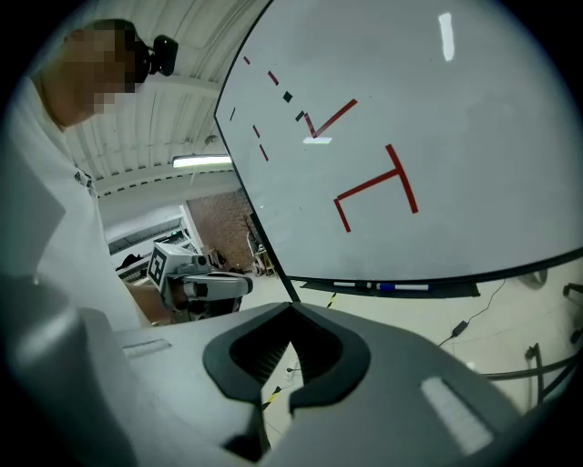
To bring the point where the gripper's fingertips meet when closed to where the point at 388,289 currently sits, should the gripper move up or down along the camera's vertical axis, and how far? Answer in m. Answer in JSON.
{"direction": "down", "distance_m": 0.071}

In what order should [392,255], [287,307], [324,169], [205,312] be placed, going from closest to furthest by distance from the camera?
[287,307], [205,312], [392,255], [324,169]

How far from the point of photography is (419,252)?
0.659 ft

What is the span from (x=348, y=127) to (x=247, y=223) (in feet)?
12.955

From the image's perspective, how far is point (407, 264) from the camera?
224 mm

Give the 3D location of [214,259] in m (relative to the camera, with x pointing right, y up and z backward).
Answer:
(-3.007, -1.016, -4.805)

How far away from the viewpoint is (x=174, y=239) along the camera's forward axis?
2093 mm

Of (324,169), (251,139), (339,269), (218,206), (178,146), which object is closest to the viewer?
(324,169)

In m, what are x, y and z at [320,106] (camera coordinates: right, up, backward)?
(0.056, 0.261, -0.221)

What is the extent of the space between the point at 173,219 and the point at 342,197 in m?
2.393

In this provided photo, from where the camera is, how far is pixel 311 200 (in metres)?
0.341

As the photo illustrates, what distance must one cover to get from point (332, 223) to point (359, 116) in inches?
9.08

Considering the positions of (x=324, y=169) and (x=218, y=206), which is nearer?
(x=324, y=169)

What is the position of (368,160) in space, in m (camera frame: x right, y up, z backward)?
(0.135, 0.131, -0.211)

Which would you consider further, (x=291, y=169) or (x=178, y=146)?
(x=178, y=146)

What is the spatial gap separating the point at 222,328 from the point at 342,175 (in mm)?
294

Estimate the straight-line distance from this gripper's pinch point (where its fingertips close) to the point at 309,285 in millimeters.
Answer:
365

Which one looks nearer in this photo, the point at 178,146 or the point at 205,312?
the point at 205,312

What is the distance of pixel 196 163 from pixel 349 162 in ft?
7.637

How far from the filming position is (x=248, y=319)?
0.073m

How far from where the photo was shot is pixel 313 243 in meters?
0.393

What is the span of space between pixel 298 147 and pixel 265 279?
3387 mm

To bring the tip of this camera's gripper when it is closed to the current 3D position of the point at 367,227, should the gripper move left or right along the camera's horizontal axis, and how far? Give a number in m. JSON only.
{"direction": "right", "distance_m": 0.161}

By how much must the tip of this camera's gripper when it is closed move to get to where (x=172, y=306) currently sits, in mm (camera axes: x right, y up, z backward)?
(-179, -60, -51)

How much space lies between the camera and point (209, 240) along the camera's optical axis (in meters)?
5.187

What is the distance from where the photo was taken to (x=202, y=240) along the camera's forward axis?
5330 mm

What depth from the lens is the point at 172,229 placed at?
6.604 feet
